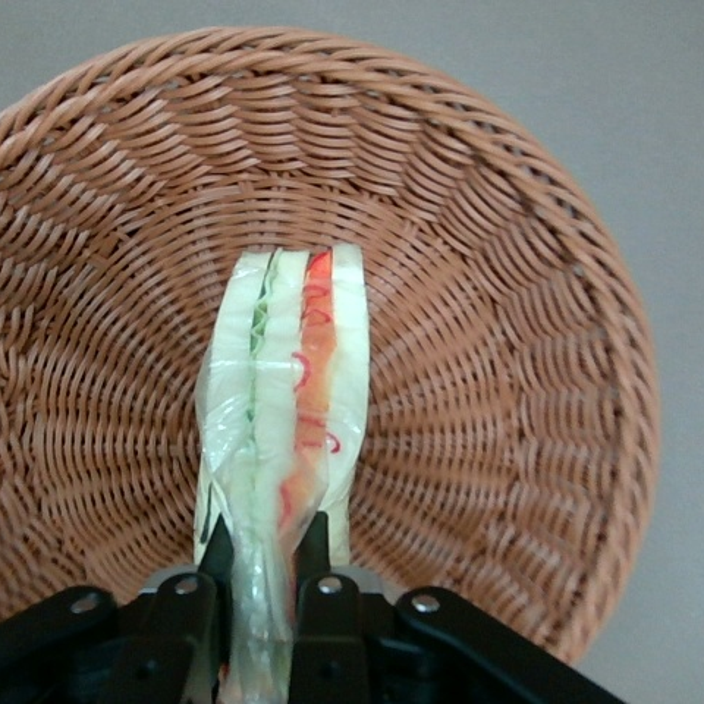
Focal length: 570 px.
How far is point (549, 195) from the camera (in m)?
0.19
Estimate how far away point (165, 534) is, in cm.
25.8
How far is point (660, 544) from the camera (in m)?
0.27
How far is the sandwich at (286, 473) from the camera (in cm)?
15.9
